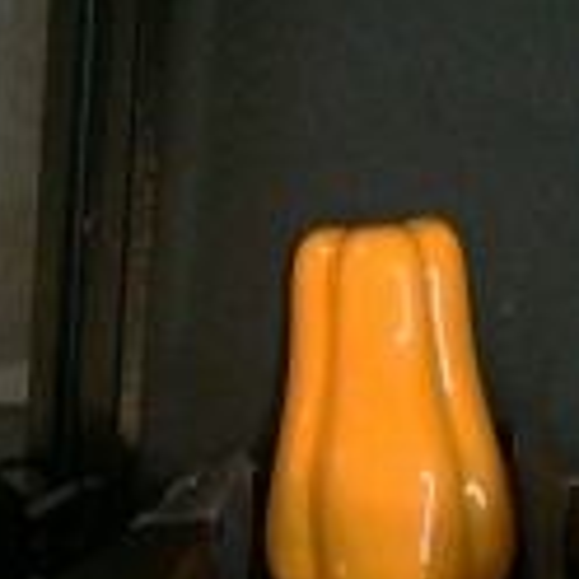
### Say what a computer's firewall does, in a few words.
Filters network traffic to block unwanted connections

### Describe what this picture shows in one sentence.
A glossy, ridged orange object shaped like a squash or bell pepper stands upright against a dark background, with dark angular shapes low down on either side of it.

### What is the distance between the camera and the spot at (357, 277)? Answer in mm.
139 millimeters

### Depth to the spot at (287, 529), please. Answer in mm.
136 millimeters

### What's the distance to the orange squash near (389, 422) from the camera position? Answer in mm.
133 millimeters

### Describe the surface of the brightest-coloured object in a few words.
Smooth and shiny, with vertical grooves

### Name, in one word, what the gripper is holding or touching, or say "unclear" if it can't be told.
Unclear

